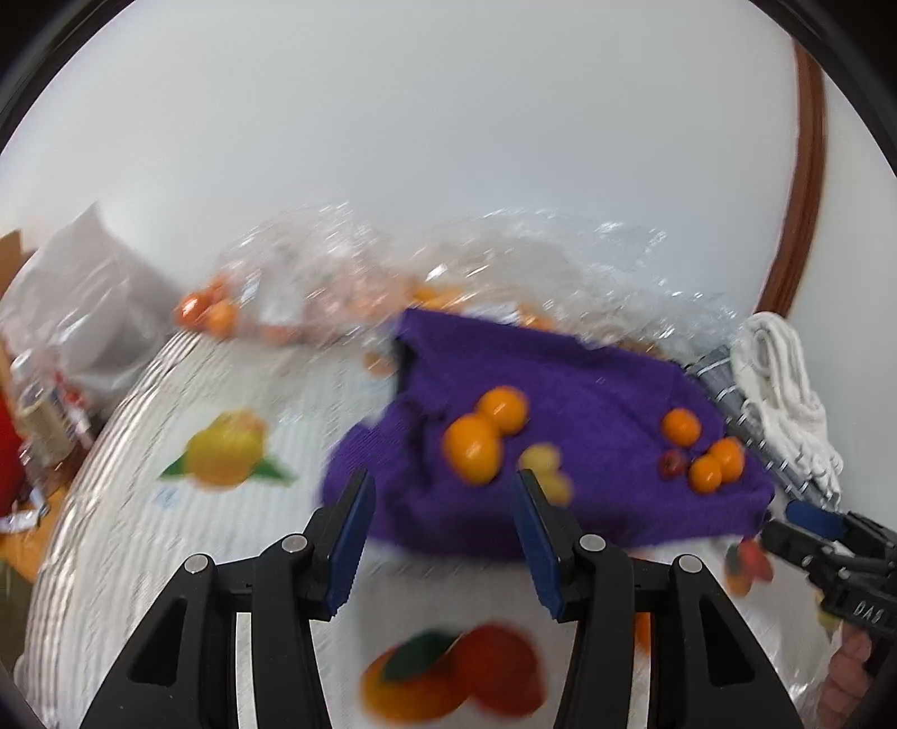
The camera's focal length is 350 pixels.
<question>Which way should the camera pan to push the purple towel located at x=596, y=403 out of the frame as quickly as possible: left or right?</question>
<answer>Left.</answer>
<question>Should a planner that only sees the right half of the picture be able to grasp the purple towel located at x=596, y=403?</question>
<answer>Yes.</answer>
